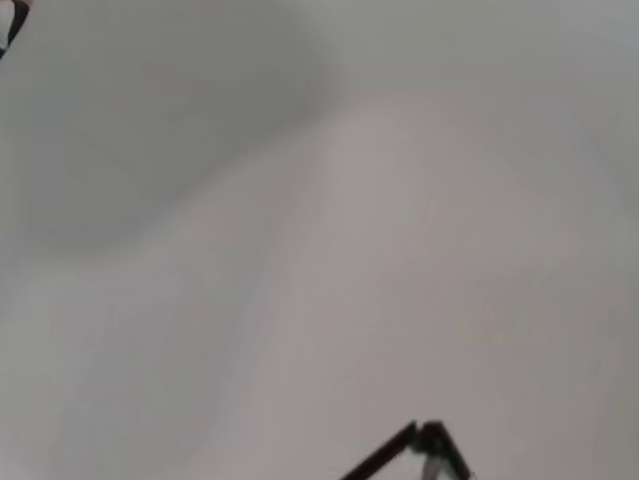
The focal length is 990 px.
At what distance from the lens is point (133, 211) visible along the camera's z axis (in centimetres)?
30.3

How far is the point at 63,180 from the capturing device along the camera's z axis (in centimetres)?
30.4

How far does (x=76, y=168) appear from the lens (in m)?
0.306

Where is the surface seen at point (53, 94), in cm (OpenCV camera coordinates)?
(-8.4, -4.6, 31.6)

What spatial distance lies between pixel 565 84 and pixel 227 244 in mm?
133

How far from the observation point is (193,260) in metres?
0.299

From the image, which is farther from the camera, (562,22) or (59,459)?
(562,22)

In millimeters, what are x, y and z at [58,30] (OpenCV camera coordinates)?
(-85, -68, 326)

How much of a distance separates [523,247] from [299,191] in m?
0.073

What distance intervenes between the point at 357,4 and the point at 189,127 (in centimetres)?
7.8

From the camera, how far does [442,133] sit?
0.328 metres

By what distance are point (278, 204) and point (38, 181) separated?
7.2cm

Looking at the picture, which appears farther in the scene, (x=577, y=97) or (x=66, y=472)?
(x=577, y=97)

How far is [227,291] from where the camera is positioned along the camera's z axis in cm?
29.6

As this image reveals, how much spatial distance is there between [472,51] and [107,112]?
0.126 metres

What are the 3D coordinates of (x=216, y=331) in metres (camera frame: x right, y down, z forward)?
(-0.030, 0.026, 0.291)

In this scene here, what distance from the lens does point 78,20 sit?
0.328 m

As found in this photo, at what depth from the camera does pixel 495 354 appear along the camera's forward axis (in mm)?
300

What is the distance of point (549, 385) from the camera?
299 mm

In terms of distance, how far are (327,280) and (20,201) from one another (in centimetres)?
9.4
